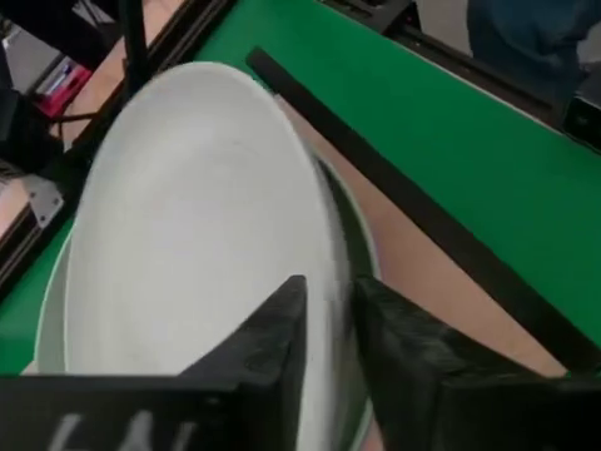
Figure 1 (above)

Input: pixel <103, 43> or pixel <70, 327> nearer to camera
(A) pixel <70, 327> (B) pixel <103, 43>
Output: (A)
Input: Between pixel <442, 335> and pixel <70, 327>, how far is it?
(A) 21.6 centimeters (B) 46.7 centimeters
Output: (A)
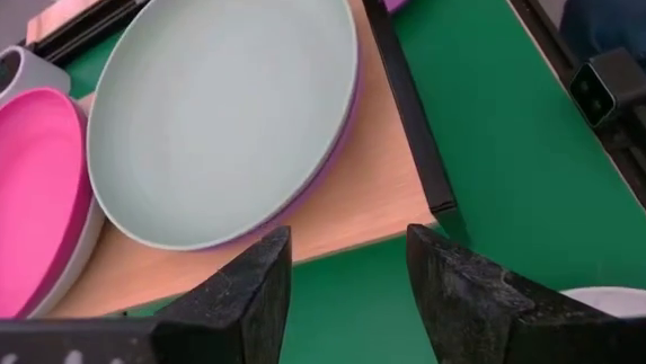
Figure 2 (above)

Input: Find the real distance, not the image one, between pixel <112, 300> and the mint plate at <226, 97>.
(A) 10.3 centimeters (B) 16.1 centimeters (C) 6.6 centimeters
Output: (B)
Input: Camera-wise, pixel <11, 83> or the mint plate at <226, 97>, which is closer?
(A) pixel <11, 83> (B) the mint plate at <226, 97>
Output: (B)
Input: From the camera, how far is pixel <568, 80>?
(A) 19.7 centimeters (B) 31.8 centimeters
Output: (B)
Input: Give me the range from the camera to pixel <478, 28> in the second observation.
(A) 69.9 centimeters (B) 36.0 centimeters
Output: (B)
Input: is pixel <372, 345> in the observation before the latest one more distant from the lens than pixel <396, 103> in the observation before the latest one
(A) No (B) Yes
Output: (A)
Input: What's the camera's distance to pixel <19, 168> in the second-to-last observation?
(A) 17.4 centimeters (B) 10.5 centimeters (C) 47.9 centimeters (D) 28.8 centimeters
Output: (C)
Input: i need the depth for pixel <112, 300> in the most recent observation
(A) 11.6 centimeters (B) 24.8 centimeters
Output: (B)
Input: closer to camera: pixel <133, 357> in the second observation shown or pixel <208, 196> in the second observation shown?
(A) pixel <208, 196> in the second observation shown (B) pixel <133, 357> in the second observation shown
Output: (B)
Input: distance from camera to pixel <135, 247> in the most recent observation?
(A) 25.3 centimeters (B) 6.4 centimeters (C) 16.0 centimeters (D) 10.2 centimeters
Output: (A)
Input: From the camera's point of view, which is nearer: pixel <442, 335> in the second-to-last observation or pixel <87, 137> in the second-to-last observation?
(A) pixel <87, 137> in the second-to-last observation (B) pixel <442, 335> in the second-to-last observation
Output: (B)
